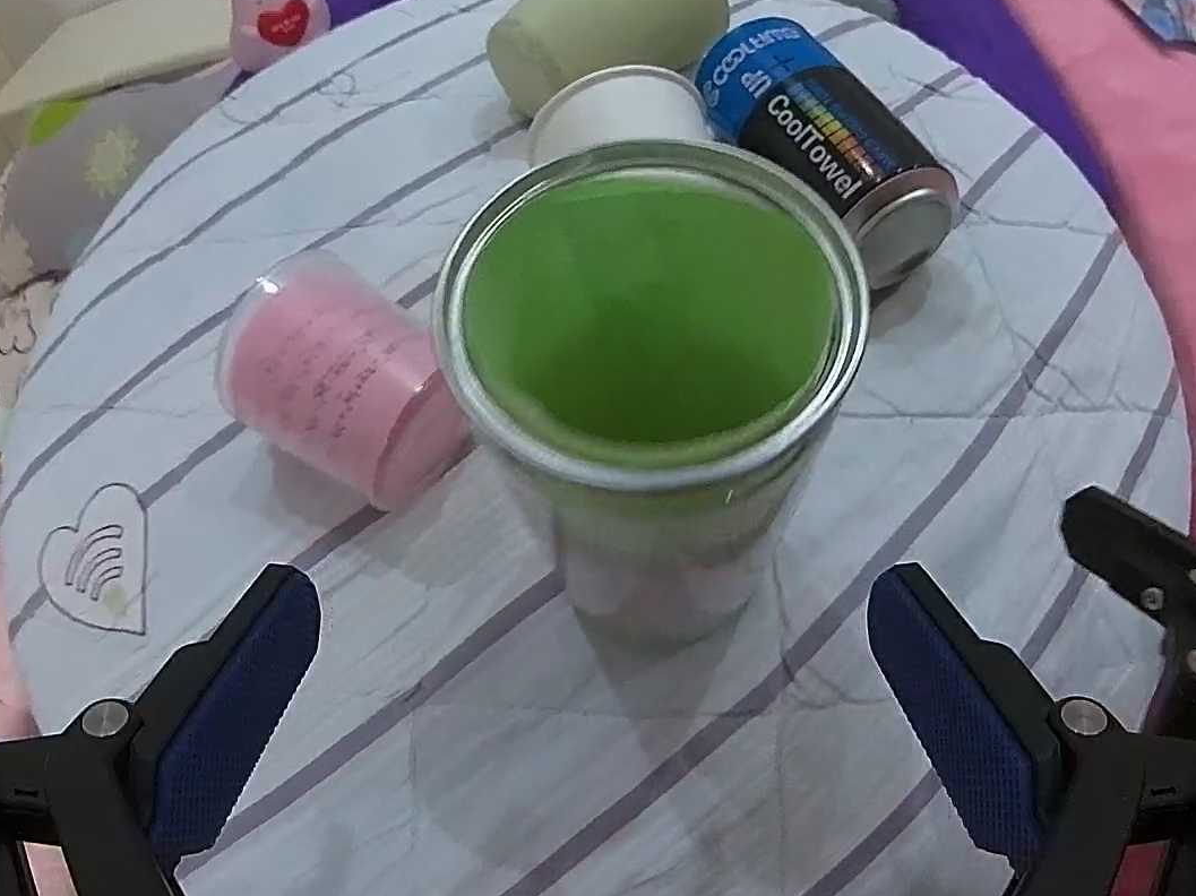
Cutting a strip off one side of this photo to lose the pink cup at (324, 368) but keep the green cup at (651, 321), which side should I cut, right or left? left
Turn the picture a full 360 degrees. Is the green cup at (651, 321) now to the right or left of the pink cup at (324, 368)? right
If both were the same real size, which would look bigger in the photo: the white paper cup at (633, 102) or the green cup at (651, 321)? the green cup
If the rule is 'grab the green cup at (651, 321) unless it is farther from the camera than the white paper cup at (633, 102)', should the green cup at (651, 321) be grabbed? yes
